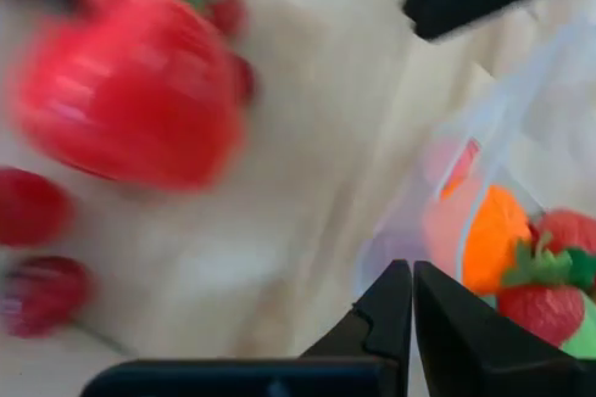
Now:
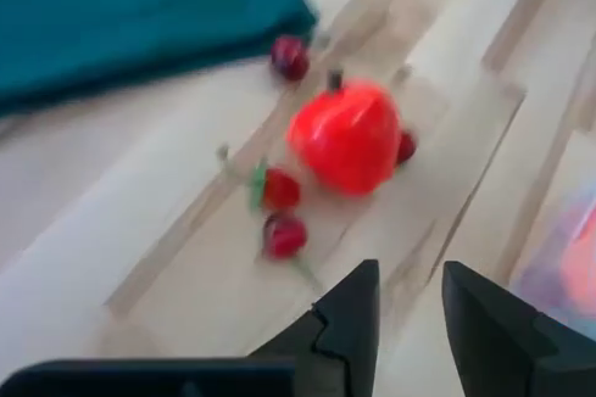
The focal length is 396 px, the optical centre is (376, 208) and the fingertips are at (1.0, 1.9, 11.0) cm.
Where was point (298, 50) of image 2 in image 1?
out of view
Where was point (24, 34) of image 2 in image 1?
out of view
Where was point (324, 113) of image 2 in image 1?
[75, 58]
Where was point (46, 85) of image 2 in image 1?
out of view
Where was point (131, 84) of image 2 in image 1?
out of view
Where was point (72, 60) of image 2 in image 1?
out of view
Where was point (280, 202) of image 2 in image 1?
[30, 234]
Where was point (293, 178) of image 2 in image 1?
[54, 180]
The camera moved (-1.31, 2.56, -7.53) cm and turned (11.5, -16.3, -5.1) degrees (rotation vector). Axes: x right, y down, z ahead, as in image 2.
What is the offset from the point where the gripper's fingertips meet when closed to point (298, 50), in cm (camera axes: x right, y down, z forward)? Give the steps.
Match in image 1: out of view, so can't triangulate
Depth ≈ 23.3 cm
Right of the camera = (x − centre x) × depth ÷ focal length = (298 − 376) × 23.3 ÷ 396 = -4.6 cm
Down from the camera = (y − centre y) × depth ÷ focal length = (50 − 208) × 23.3 ÷ 396 = -9.3 cm
Offset = (right, down, depth) − fingertips = (-4.6, -9.3, 23.3) − (1.0, 1.9, 11.0) = (-5.6, -11.2, 12.3) cm
Between the fingers? no
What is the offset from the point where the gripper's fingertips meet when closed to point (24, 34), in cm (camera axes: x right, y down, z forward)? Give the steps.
Match in image 1: out of view, so can't triangulate
Depth ≈ 20.4 cm
Right of the camera ≈ -18.3 cm
Down from the camera ≈ -9.1 cm
Offset = (right, down, depth) − fingertips = (-18.3, -9.1, 20.4) − (1.0, 1.9, 11.0) = (-19.3, -11.0, 9.4) cm
Between the fingers? no
